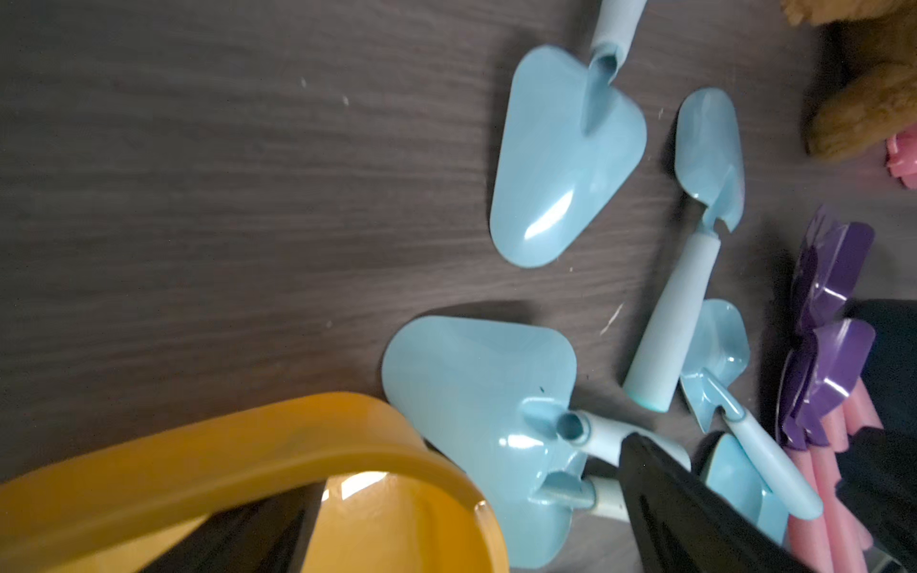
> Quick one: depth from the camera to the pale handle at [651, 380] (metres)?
The pale handle at [651, 380] sits about 0.181 m away.
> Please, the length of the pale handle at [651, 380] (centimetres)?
It measures roughly 10.2 cm.
